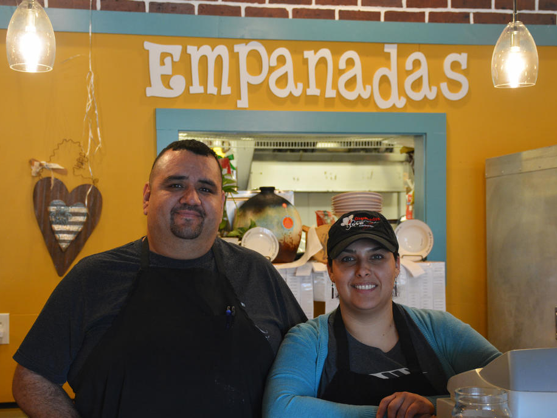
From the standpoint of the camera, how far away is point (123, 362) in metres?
1.72

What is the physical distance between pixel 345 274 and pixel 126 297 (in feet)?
2.29

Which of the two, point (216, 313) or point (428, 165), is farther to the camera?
point (428, 165)

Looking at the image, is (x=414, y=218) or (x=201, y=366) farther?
(x=414, y=218)

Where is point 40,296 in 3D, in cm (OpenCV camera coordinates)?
(-129, 47, 311)

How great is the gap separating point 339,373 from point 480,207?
2.08 metres

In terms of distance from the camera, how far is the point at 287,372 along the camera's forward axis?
167 cm

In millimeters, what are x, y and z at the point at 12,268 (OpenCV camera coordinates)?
(-1433, 321, 3098)

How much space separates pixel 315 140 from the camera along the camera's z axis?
3948 millimetres

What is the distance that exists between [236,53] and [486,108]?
152 cm

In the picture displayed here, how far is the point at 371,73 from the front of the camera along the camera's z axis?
11.0 ft

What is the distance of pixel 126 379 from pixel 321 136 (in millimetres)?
2143

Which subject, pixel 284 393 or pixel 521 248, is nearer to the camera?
pixel 284 393

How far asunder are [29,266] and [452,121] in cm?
254

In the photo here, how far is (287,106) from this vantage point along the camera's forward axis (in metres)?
3.32

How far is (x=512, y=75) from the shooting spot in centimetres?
246

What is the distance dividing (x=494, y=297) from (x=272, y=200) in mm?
1378

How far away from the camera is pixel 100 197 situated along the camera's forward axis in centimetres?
316

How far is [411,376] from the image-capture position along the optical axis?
1694 millimetres

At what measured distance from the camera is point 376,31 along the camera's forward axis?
3.35m

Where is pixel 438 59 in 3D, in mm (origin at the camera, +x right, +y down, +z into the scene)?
(945, -885, 3395)
